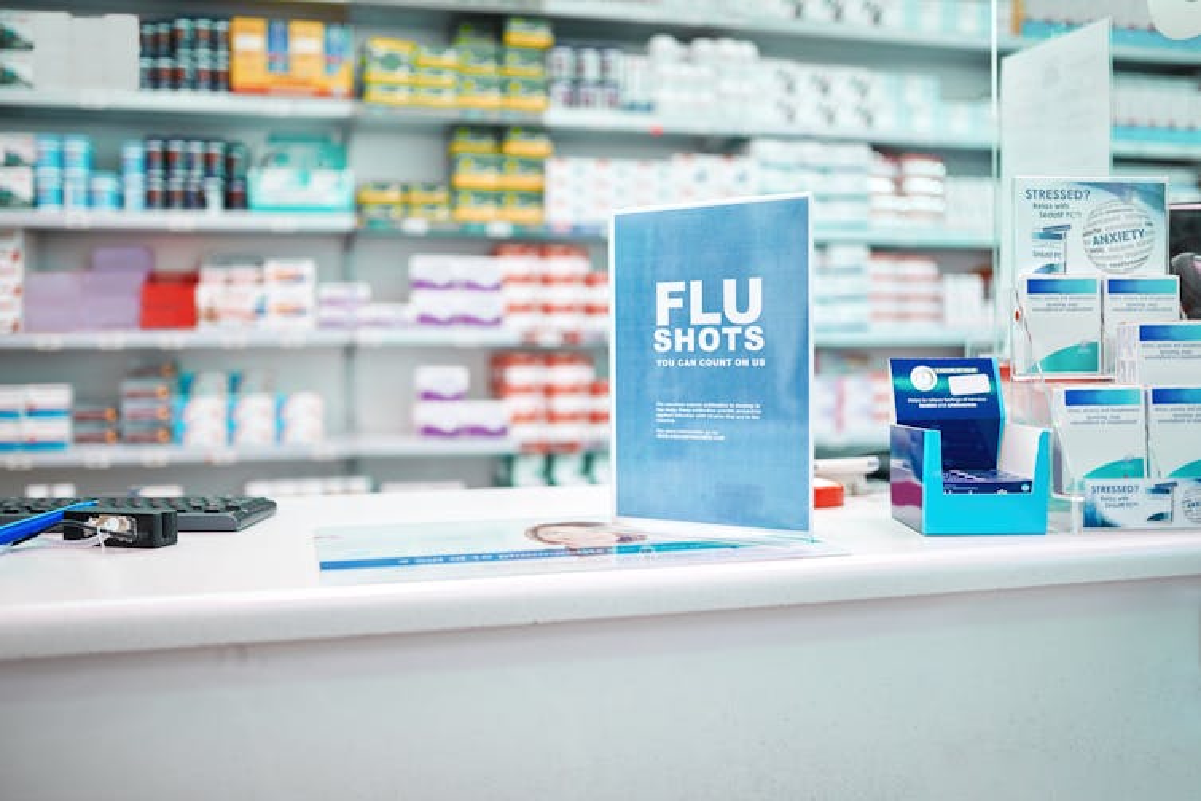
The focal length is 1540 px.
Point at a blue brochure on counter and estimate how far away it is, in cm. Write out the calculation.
Pixel: (712, 363)
Opposite edges: (712, 204), (712, 526)
Size in pixels = 526 - 204 = 322 px
Real size ≈ 28.8 cm
Distance from the camera = focal length * real size / size in pixels = 1540 * 28.8 / 322 = 137.7 cm
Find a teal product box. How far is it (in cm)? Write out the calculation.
Pixel: (962, 453)
Opposite edges: (910, 359), (1009, 532)
Size in pixels = sqrt((1009 - 910)^2 + (532 - 359)^2) = 199 px
Real size ≈ 18.6 cm
Distance from the camera = focal length * real size / size in pixels = 1540 * 18.6 / 199 = 143.9 cm
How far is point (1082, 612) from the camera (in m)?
1.342
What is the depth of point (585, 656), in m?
1.238
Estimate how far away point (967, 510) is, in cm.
137.7
